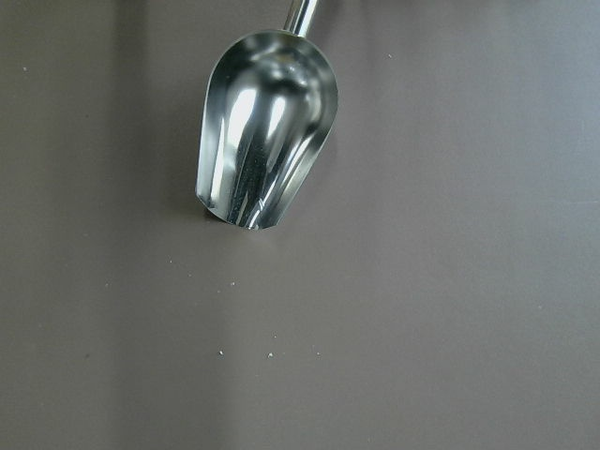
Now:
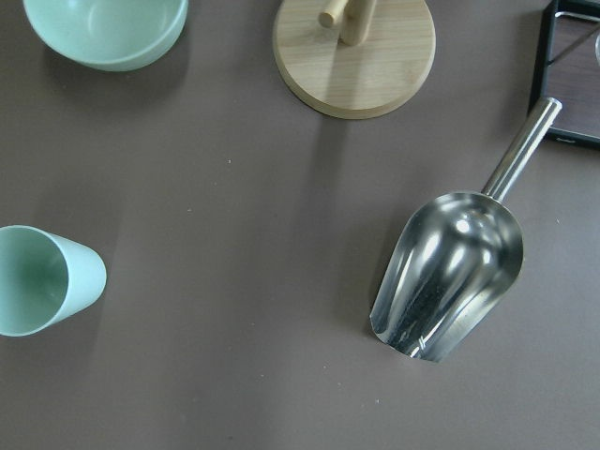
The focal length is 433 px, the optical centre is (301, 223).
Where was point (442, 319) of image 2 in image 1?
[275, 180]
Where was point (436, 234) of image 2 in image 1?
[251, 91]
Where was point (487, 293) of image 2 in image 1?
[311, 141]
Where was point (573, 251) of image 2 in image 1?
[411, 84]
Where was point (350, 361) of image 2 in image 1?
[197, 249]
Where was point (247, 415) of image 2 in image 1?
[100, 328]
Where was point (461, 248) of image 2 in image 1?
[278, 101]
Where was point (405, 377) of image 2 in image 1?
[257, 253]
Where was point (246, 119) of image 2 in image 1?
[34, 20]
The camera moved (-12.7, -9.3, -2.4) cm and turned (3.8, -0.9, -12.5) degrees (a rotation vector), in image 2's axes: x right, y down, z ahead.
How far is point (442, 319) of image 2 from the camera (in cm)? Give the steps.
Same point in image 1: (275, 180)
Lens distortion: small
With the camera's turn undone = (275, 180) rotated by (-3.8, 0.9, 12.5) degrees = (289, 205)
Shift in x = 289 - 442 = -153 px
Pixels from centre = 289 - 301 = -12 px
Depth = (focal length * move right - pixels from centre * move ahead) / shift = (433 * (-12.7) - (-12) * (-2.4)) / (-153) = (-5499.1 - 28.8) / (-153) = -5527.9 / (-153) = 36.1 cm
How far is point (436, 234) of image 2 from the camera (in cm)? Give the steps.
Same point in image 1: (251, 91)
Lens distortion: small
With the camera's turn undone = (251, 91) rotated by (-3.8, 0.9, 12.5) degrees = (285, 115)
Shift in x = 285 - 436 = -151 px
Pixels from centre = 285 - 301 = -16 px
Depth = (focal length * move right - pixels from centre * move ahead) / shift = (433 * (-12.7) - (-16) * (-2.4)) / (-151) = (-5499.1 - 38.4) / (-151) = -5537.5 / (-151) = 36.7 cm
